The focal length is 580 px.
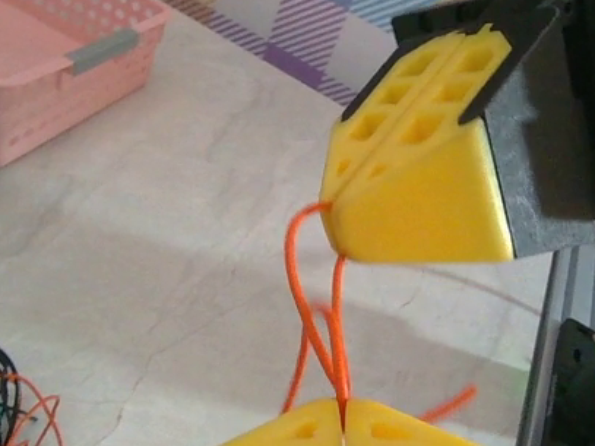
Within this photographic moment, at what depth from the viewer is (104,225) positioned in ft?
1.434

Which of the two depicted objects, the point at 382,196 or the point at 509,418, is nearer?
the point at 382,196

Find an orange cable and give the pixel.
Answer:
(316, 319)

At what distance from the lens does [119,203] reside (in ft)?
1.501

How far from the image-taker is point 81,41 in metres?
0.586

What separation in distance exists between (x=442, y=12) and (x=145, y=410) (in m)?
0.281

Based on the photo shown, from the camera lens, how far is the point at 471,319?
19.17 inches

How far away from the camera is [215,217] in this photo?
1.572ft

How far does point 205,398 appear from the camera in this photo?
36.4 cm

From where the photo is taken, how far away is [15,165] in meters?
0.451

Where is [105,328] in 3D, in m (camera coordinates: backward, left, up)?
(-0.378, 0.122, -0.068)

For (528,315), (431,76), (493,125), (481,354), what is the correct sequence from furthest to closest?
(528,315) → (481,354) → (431,76) → (493,125)

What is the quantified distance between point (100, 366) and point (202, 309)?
80 mm

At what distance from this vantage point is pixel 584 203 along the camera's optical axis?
14.0 cm

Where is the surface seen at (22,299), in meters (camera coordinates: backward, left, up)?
(-0.375, 0.173, -0.048)

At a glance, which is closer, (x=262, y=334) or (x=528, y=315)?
(x=262, y=334)

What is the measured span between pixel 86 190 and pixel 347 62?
0.395 meters
